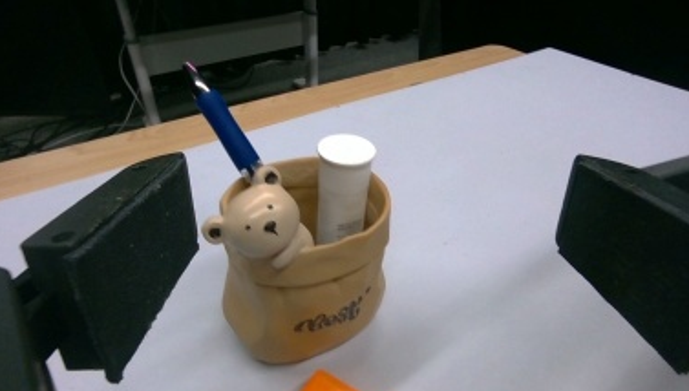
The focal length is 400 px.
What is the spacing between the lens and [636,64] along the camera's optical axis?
2.843 feet

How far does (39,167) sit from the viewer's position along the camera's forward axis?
362mm

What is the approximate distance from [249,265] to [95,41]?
1681mm

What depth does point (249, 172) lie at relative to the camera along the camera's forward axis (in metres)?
0.19

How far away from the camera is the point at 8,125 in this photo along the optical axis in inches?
68.55

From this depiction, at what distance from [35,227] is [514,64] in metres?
0.57

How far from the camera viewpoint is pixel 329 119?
0.41 metres

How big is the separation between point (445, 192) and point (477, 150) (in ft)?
0.26

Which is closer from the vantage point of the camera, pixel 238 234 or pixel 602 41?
pixel 238 234

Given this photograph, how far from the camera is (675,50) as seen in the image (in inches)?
31.27

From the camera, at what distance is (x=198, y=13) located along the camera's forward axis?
71.50 inches

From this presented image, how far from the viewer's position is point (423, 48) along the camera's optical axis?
4.980ft

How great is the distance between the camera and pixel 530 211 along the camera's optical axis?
0.985ft

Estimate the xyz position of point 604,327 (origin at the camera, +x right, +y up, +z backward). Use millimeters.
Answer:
(146, -75, -222)

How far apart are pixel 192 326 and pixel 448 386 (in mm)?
138

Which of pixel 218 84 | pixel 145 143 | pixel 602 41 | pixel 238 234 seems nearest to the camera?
pixel 238 234

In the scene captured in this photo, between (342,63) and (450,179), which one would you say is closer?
(450,179)

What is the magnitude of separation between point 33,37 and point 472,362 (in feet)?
5.95

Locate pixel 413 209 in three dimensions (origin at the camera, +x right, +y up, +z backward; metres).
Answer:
(0.053, -0.010, -0.301)

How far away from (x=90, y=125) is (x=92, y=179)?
68.27 inches

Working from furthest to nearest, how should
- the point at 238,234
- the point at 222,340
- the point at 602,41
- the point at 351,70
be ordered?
the point at 351,70, the point at 602,41, the point at 222,340, the point at 238,234

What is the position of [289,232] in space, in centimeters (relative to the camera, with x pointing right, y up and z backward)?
(-2.0, -1.4, -14.6)

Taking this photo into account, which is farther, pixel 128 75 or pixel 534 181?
pixel 128 75
